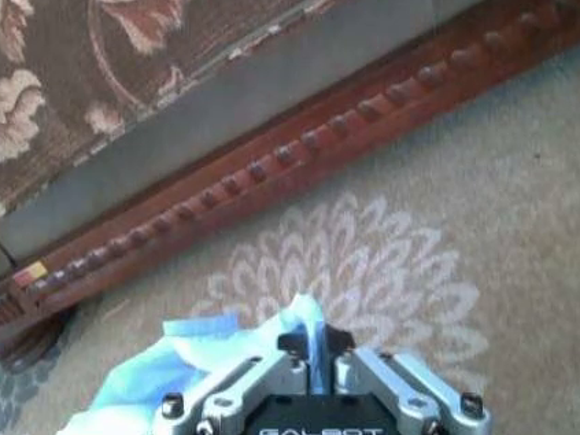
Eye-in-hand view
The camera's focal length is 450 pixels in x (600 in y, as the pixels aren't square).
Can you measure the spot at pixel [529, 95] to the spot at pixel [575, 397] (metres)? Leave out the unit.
0.350
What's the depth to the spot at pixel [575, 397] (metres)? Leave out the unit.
0.402
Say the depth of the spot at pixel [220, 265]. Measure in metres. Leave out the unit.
0.733
